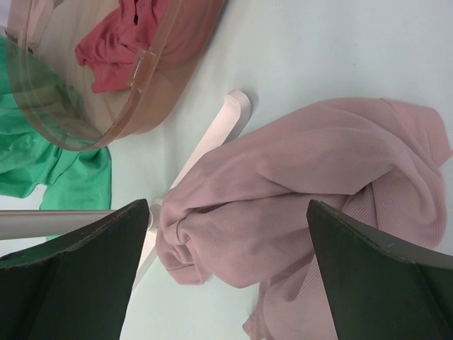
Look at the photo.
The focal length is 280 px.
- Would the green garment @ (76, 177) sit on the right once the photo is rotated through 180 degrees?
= yes
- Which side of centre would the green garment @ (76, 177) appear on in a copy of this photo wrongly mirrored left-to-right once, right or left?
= right
